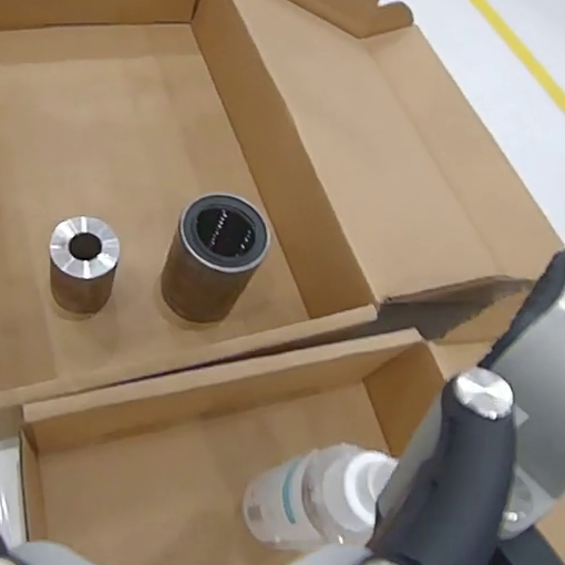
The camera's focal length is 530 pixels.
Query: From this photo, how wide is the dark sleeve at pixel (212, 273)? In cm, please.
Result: 4.9 centimeters.
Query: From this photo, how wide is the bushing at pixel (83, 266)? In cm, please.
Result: 3.6 centimeters.
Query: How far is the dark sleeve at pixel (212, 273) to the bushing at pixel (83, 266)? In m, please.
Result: 0.069 meters.
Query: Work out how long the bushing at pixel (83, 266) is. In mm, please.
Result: 59 millimeters.
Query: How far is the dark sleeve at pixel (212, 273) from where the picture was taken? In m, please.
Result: 0.285 meters.
